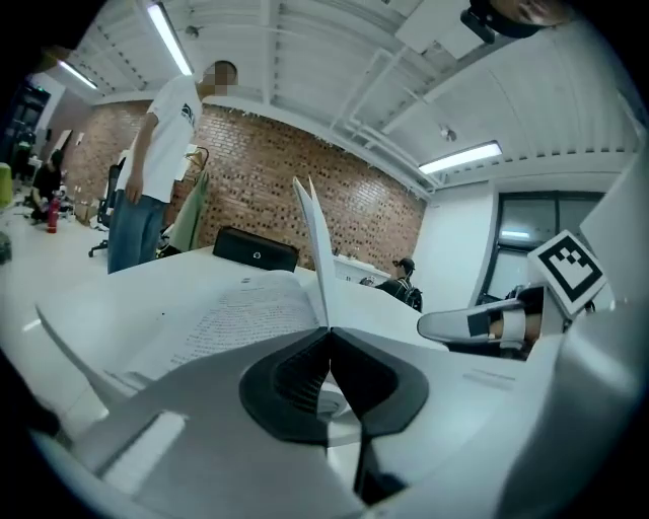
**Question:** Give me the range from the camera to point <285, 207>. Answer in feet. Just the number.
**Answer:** 6.8

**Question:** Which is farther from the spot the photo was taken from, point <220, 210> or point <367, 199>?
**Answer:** point <367, 199>

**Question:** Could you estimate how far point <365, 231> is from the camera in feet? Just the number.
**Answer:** 8.1

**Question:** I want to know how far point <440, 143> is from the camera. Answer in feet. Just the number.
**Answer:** 5.3

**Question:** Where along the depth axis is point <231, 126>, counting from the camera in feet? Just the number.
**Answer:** 5.3

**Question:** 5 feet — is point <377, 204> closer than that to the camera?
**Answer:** no

